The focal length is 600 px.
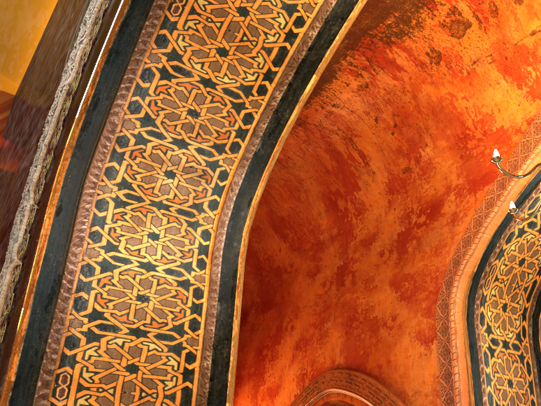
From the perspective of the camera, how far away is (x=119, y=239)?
357 centimetres

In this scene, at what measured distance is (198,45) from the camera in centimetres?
355

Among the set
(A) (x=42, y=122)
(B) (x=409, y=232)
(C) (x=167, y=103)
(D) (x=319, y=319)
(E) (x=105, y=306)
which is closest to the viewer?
(E) (x=105, y=306)

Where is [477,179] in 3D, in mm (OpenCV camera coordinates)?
(1832, -224, 5152)

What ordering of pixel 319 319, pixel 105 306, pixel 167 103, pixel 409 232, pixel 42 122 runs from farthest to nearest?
pixel 319 319
pixel 409 232
pixel 42 122
pixel 167 103
pixel 105 306

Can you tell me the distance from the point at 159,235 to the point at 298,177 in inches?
135

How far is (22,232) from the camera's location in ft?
11.0

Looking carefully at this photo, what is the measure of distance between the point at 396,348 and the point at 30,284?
332 centimetres

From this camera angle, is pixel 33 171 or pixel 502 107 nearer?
pixel 33 171

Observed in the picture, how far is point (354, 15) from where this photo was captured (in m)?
3.61

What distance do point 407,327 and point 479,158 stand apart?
168 centimetres

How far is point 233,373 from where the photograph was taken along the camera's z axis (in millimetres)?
3561

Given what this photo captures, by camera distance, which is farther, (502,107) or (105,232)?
(502,107)

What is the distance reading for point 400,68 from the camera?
5439 millimetres

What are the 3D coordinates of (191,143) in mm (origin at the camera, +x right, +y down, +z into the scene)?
(-457, -349, 3778)

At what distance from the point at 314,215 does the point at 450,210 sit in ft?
6.75

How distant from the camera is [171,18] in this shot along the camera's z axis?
346cm

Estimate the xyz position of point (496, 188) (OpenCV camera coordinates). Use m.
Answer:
(1.92, -0.14, 4.89)

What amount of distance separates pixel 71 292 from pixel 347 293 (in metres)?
3.59

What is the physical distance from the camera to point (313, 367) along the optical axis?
21.3 ft

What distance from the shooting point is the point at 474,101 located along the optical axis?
16.9 feet

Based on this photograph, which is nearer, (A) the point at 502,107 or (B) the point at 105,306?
(B) the point at 105,306

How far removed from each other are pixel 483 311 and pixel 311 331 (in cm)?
234
